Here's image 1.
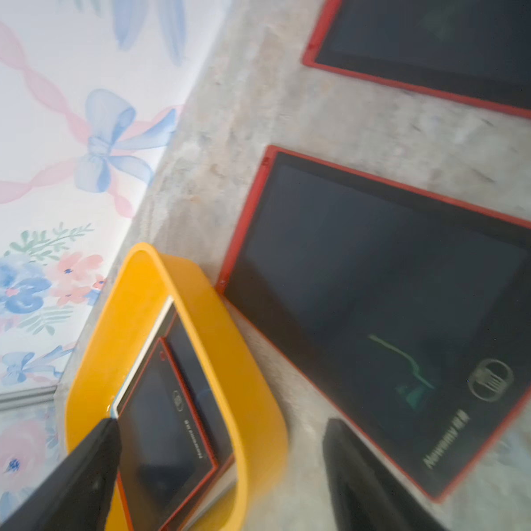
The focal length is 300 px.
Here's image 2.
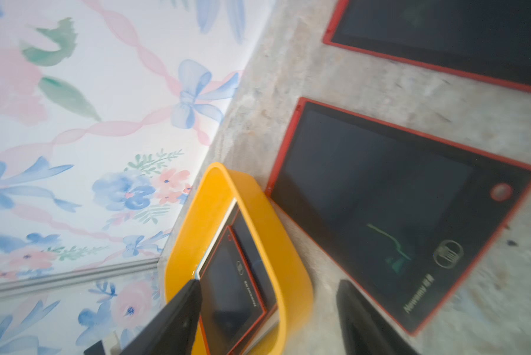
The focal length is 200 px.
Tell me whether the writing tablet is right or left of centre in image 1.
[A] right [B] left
A
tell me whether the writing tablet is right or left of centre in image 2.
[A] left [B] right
B
